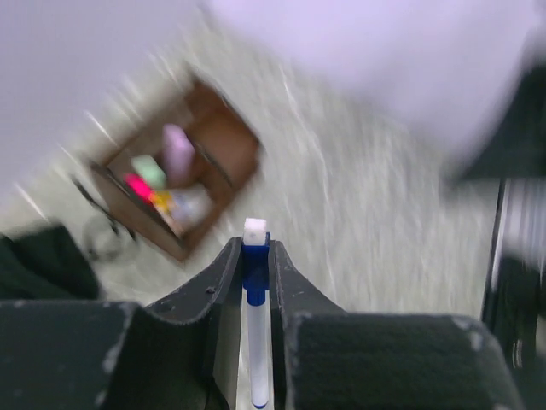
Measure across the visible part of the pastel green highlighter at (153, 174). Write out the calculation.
Real span ≈ 4.6 cm
Opposite edges: (137, 157), (165, 186)
Span in the image = √((165 - 137)² + (186 - 157)²) = 40 px
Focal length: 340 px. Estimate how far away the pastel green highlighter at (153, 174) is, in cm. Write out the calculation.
Depth = focal length × real span / span in the image = 340 × 4.6 / 40 = 39.1 cm
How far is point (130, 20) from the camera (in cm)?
51.8
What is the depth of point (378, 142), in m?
0.641
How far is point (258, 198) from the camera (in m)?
0.536
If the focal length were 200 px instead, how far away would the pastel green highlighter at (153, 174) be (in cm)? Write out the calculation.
Depth = focal length × real span / span in the image = 200 × 4.6 / 40 = 23.0 cm
